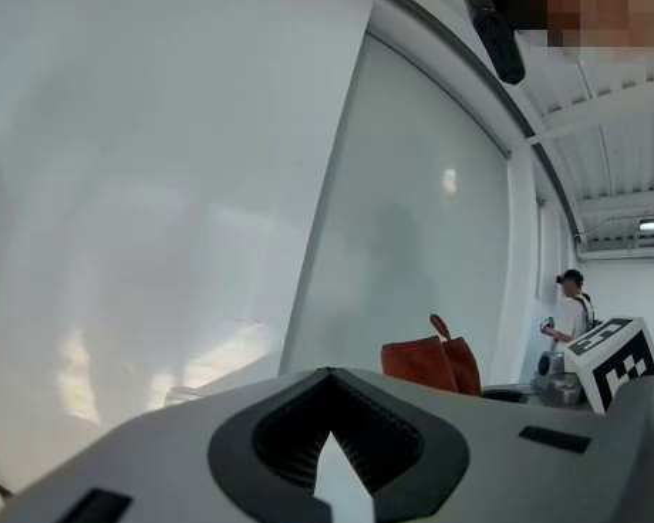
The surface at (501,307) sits 130.0 centimeters from the camera.
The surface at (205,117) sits 42.6 centimeters from the camera.
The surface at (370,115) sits 83.2 centimeters from the camera.
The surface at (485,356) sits 119.7 centimeters from the camera.
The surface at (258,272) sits 47.0 centimeters from the camera.
